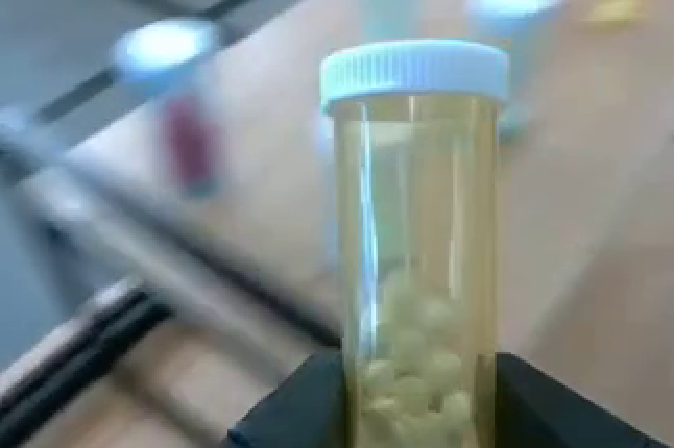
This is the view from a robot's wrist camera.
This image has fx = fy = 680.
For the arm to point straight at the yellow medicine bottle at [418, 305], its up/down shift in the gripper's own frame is 2 centimeters up.
